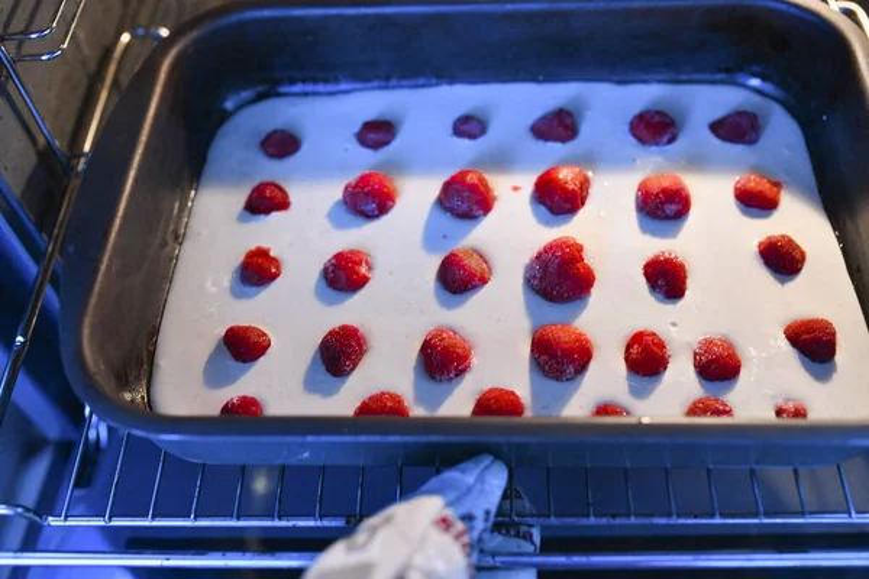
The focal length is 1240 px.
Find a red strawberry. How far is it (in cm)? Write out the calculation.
Pixel: (561, 271)
Edge pixels: (535, 254), (590, 293)
Apparent span = √((590 − 535)² + (293 − 254)²) = 67 px
Real span ≈ 3.3 cm
Distance from the camera = focal length × real span / apparent span = 1240 × 3.3 / 67 = 61.1 cm
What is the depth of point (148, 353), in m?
0.61
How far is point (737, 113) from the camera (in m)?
0.66
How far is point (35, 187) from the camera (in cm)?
61.0
